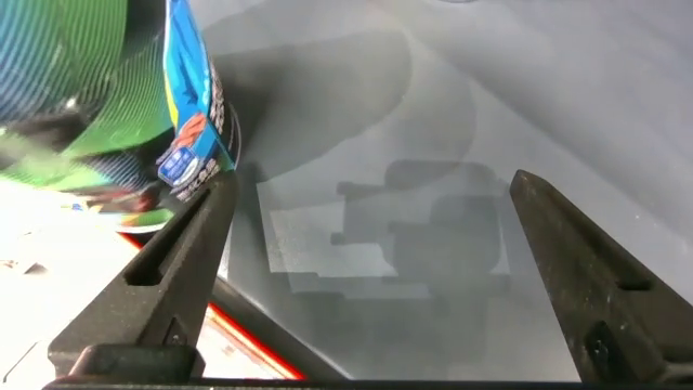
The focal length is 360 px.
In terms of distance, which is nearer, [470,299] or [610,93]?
[470,299]

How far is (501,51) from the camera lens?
0.580ft

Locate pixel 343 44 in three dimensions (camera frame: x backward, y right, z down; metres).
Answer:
(-0.166, -0.002, -0.072)

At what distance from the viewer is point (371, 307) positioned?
0.14m

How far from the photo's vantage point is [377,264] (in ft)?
0.46

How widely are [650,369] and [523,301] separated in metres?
0.08

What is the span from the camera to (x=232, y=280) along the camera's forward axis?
132 millimetres

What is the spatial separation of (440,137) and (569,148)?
0.06 m

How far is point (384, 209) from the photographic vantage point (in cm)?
14.6

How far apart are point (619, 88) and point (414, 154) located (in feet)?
0.39

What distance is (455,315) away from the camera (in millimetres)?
139

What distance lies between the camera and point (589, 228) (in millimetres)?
93

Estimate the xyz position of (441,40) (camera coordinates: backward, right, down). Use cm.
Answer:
(-17.4, 4.6, -7.7)

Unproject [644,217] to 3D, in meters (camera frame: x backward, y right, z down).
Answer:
(-0.166, 0.137, 0.008)

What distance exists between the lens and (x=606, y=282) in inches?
3.18

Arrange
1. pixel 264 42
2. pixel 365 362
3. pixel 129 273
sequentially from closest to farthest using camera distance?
pixel 129 273 < pixel 365 362 < pixel 264 42

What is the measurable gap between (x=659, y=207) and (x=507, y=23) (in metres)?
0.12

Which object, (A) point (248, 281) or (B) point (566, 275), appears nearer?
(B) point (566, 275)

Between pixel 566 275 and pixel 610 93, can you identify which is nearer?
pixel 566 275

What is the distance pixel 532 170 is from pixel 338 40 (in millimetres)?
107

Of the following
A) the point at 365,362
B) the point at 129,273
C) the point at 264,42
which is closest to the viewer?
the point at 129,273

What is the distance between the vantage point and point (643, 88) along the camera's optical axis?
0.18 metres

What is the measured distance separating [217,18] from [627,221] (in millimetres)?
209
